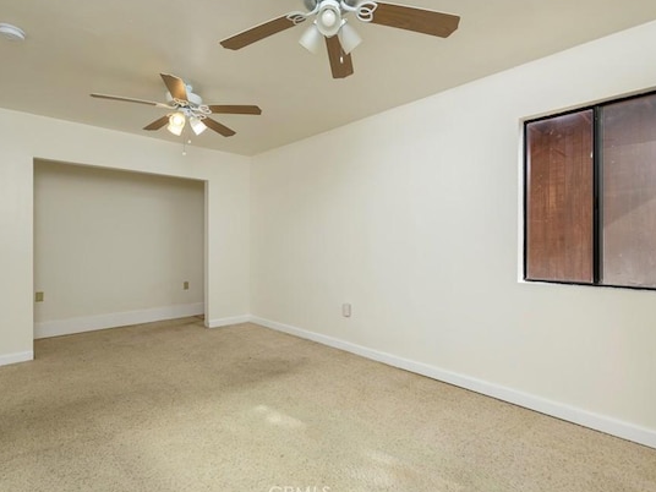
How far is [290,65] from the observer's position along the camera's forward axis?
100 inches

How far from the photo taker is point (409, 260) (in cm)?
329

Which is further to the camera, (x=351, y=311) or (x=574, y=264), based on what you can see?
(x=351, y=311)

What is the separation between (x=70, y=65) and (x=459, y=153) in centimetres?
301

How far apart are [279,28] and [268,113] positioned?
1871 mm

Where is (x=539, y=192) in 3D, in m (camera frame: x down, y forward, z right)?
(-0.39, 2.63, 1.57)

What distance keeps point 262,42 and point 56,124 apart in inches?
111

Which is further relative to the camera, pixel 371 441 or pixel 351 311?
pixel 351 311

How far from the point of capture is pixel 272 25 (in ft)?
5.32

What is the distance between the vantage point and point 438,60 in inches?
98.7

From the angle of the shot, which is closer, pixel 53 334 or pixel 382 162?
pixel 382 162

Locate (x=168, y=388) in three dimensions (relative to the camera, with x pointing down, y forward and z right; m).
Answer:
(1.16, 2.87, -1.29)

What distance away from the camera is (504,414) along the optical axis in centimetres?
246

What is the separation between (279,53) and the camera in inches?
93.8

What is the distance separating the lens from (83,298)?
15.7ft

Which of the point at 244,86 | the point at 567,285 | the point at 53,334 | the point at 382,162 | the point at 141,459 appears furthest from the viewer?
the point at 53,334

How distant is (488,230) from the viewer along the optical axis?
277 centimetres

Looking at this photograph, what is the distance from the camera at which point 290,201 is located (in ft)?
15.0

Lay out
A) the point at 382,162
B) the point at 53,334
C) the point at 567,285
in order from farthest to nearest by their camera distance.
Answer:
the point at 53,334 → the point at 382,162 → the point at 567,285

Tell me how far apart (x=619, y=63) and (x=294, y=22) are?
6.70 feet

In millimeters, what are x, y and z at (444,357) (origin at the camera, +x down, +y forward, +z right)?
(957, 3025, 999)

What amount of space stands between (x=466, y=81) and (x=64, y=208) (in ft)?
16.3

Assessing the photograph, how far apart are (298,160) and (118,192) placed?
2.70 m
